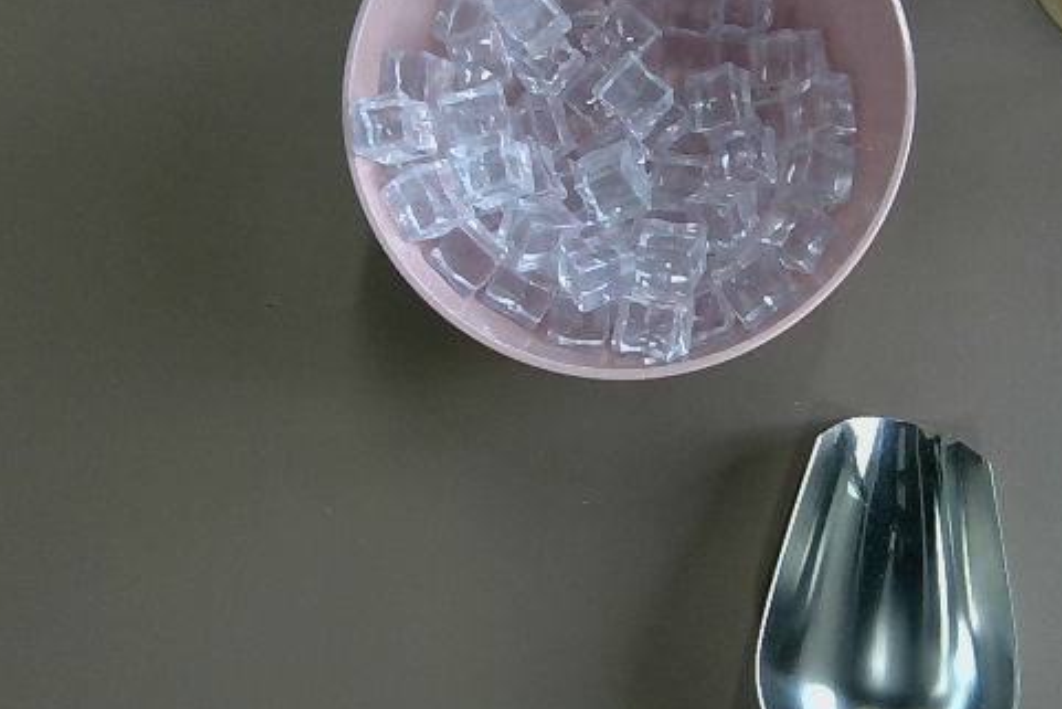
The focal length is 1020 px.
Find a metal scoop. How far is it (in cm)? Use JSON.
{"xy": [888, 665], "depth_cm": 39.8}
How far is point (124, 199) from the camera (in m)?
0.465
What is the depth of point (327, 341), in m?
0.452
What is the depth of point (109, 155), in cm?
46.7
